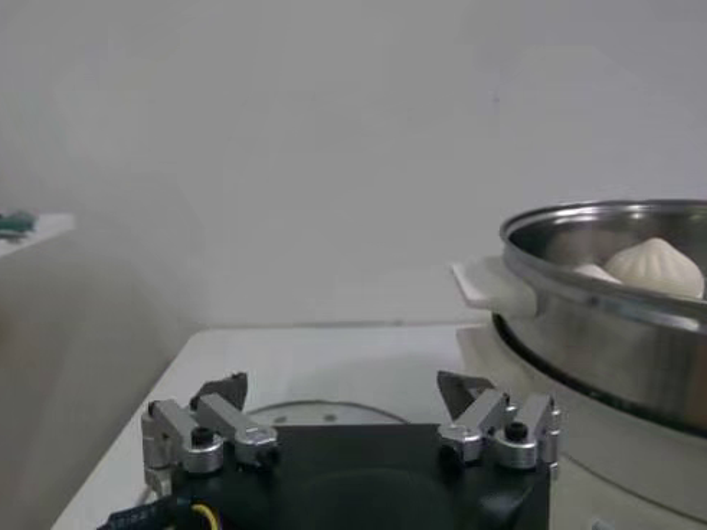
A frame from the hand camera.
The point at (10, 367) appears at a camera distance of 761 millimetres.
Of the point at (274, 35) and the point at (593, 262), the camera is farther from the point at (274, 35).
The camera is separated from the point at (462, 102) by 644 millimetres.
The distance between the lens and the point at (84, 185) is 671 millimetres.
The distance of the point at (593, 262) from the point at (274, 35) is about 472 millimetres.
Measured from the camera, the point at (622, 23) is 618 millimetres away.
The direct distance between the point at (10, 367) and the point at (176, 235) works out to 393 millimetres.
As the crow flies, the point at (462, 102) to the point at (622, 23) is 213 millimetres.
